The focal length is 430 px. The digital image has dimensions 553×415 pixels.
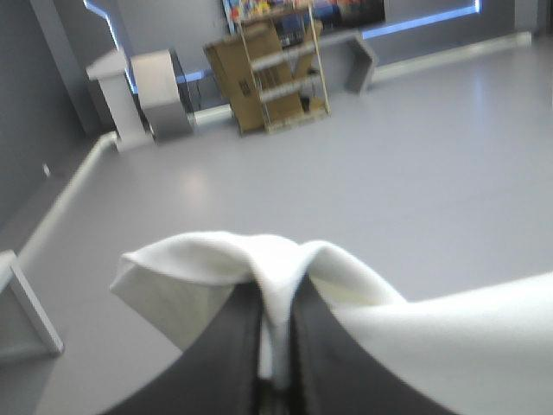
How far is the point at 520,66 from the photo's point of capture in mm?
4304

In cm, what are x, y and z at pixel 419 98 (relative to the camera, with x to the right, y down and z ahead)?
(137.9, -83.1, 404.6)

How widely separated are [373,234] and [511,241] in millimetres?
594

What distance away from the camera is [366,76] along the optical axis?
477.9cm

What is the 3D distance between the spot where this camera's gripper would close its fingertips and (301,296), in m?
0.024

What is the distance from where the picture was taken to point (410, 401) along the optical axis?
0.202ft

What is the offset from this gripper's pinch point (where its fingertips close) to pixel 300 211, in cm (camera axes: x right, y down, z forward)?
(16.0, 11.9, 241.6)

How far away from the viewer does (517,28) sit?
5464 millimetres

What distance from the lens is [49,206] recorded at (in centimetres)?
354.6

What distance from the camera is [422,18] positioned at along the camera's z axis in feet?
17.165

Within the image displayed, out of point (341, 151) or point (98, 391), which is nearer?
point (98, 391)

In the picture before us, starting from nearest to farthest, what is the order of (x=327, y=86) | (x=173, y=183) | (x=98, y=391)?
(x=98, y=391) → (x=173, y=183) → (x=327, y=86)

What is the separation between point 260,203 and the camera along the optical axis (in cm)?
275.6

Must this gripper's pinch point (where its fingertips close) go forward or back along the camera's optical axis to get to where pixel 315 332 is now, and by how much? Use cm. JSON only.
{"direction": "back", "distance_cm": 3.7}

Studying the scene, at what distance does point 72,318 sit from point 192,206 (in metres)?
1.064

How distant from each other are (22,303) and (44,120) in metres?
2.959

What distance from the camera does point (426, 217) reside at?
2.176 meters

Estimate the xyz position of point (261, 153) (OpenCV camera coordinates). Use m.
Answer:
(-0.099, -0.279, 3.632)

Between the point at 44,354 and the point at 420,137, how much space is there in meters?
2.675

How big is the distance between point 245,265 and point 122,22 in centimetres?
559.3

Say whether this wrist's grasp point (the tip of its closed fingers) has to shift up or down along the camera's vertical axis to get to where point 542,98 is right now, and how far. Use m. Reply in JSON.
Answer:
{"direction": "up", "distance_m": 0.712}

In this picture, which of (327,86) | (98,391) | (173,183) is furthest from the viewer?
(327,86)

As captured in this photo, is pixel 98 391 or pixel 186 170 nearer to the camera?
pixel 98 391

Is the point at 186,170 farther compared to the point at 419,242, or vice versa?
the point at 186,170

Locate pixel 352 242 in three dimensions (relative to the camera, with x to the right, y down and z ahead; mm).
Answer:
(391, 279, 2113)

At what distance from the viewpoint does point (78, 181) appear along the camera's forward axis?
409.1 cm

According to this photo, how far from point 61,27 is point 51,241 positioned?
317.7cm
